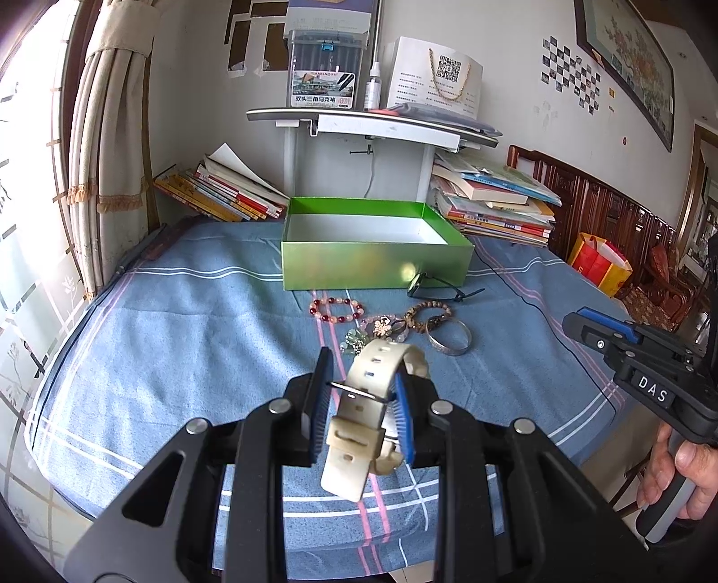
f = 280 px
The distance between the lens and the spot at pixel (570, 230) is 0.930 metres.
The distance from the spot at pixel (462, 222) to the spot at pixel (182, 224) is 0.652 metres.
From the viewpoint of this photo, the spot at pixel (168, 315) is 0.295 metres away.
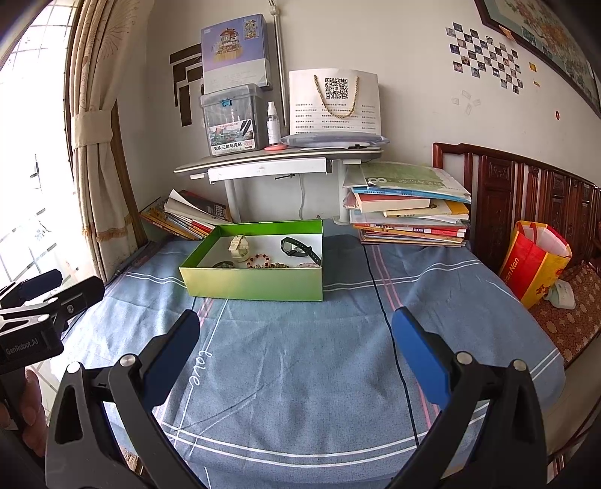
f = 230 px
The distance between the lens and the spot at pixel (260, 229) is 0.578 metres.
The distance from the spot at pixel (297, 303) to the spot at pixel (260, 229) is 0.239 metres.
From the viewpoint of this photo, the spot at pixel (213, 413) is 0.225 metres away.
